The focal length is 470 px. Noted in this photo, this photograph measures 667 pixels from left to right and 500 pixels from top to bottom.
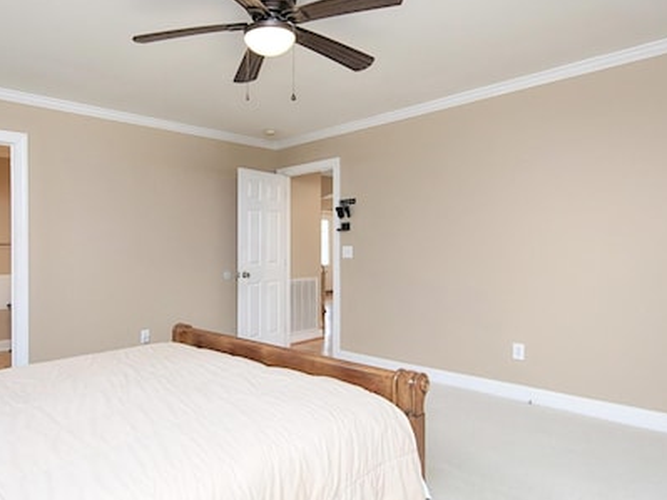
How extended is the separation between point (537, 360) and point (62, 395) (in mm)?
3368

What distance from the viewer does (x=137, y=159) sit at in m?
4.41

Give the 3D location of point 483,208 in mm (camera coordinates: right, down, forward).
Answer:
(1247, -349, 4103)

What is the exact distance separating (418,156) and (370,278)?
1297 millimetres

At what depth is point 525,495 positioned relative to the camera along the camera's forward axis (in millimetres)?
2345

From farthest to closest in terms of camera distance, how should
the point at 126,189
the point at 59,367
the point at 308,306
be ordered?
the point at 308,306 → the point at 126,189 → the point at 59,367

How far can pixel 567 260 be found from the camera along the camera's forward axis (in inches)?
145

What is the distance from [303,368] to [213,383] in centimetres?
43

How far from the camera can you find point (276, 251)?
18.0 ft

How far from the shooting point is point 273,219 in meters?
5.44

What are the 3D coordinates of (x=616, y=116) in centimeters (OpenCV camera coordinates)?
(195, -93, 349)

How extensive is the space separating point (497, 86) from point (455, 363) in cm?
236

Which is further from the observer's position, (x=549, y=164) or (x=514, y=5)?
(x=549, y=164)

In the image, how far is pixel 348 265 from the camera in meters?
5.04

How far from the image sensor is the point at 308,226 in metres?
6.77

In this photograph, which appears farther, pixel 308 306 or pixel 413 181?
pixel 308 306

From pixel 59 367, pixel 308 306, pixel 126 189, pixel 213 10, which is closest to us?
pixel 59 367

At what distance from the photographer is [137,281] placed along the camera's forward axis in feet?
14.4

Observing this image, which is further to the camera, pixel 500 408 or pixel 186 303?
pixel 186 303

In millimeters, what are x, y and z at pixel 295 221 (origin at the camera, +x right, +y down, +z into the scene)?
(-579, -397, 6591)

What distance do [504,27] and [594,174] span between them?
4.32ft

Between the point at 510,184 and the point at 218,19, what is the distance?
2.59m

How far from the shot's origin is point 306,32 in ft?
7.07
